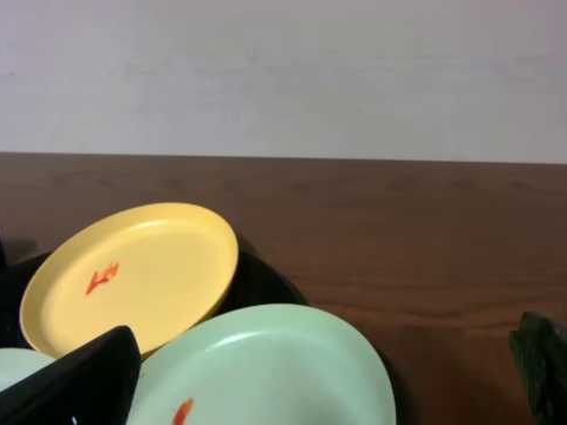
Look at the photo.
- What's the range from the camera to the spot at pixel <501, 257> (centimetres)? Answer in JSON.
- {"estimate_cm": 37.3}
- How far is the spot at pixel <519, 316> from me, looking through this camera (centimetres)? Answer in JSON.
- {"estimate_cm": 30.7}
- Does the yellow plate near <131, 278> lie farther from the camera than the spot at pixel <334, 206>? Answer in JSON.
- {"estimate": false}
